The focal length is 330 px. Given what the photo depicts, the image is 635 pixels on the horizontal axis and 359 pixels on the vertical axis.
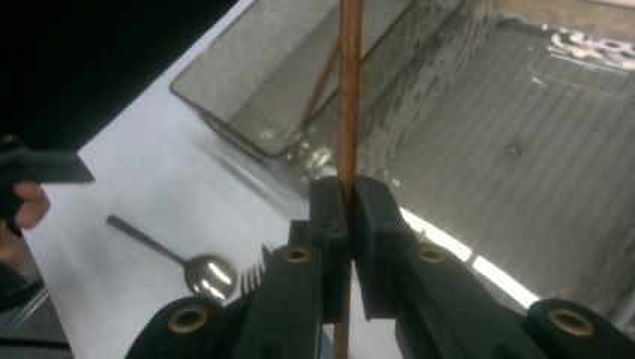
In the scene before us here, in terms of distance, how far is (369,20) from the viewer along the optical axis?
1.189 ft

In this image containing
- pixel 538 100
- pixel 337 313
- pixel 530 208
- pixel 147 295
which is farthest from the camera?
pixel 147 295

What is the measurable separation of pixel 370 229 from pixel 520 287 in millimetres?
183

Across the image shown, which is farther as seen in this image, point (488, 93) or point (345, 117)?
point (488, 93)

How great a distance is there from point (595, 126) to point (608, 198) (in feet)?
0.19

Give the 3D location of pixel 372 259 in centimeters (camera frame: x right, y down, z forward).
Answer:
(1.3, 1.9, 7.6)

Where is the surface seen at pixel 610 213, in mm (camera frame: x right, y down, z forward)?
(189, 22, 209)

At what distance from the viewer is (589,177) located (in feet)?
0.73

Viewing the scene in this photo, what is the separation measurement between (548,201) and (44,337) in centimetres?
152.5

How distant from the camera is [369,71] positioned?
0.24 metres

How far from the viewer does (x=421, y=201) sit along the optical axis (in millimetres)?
250

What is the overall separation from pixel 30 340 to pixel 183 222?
4.283 feet

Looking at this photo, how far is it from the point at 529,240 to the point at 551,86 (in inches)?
5.23

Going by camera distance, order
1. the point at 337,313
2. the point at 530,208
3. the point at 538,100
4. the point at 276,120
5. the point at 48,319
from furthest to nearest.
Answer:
the point at 48,319, the point at 276,120, the point at 538,100, the point at 530,208, the point at 337,313

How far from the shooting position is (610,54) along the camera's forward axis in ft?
0.84

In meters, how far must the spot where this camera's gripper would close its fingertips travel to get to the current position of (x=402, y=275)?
0.04

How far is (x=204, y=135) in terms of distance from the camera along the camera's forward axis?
0.36 metres

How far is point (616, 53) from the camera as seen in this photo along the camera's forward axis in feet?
0.84

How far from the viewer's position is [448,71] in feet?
0.94

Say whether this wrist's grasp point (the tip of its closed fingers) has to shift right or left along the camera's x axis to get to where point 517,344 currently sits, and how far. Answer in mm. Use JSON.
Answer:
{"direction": "right", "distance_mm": 20}

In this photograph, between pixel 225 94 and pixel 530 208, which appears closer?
pixel 530 208

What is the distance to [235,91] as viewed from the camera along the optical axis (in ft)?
1.15

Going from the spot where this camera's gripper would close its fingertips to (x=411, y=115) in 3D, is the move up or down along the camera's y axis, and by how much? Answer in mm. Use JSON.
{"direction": "up", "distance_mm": 62}

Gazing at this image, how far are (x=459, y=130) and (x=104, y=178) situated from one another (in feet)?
1.26

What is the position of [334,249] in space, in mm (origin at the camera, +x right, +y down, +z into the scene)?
(4, 16, 74)

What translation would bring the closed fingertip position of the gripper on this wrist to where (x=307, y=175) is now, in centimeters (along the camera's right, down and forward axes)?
(-1.6, -0.9, 13.7)

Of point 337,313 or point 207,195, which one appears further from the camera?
point 207,195
